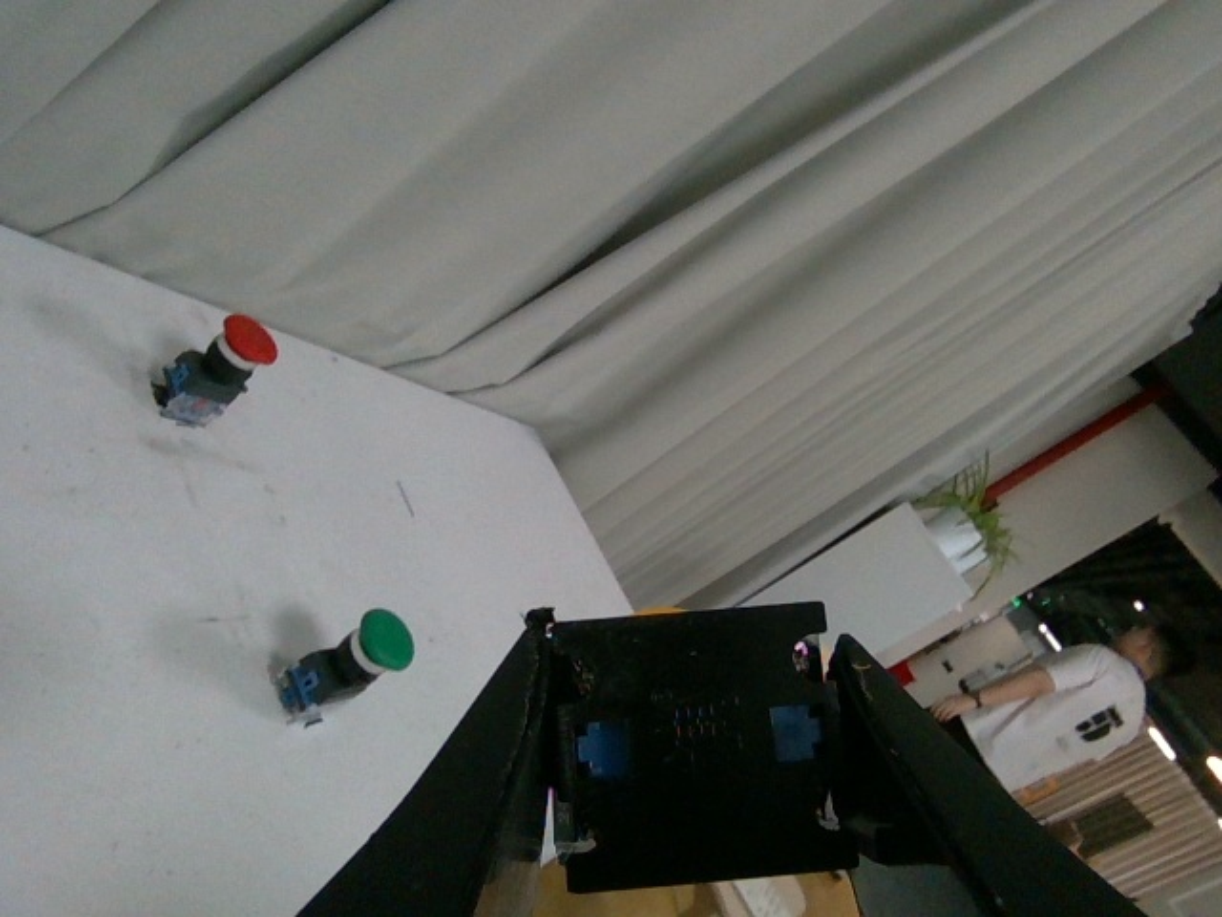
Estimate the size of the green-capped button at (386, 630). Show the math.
Real size ≈ 3.2 cm
Edge pixels: (386, 610), (386, 667)
Apparent size = 667 - 610 = 57 px
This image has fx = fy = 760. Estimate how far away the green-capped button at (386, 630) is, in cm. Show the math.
Distance from the camera = focal length × real size / apparent size = 760 × 3.2 / 57 = 42.7 cm
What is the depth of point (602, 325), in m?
0.867
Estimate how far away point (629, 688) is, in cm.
8.6
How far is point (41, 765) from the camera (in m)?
0.308
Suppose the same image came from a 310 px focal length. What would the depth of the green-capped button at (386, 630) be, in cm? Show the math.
Distance from the camera = focal length × real size / apparent size = 310 × 3.2 / 57 = 17.4 cm
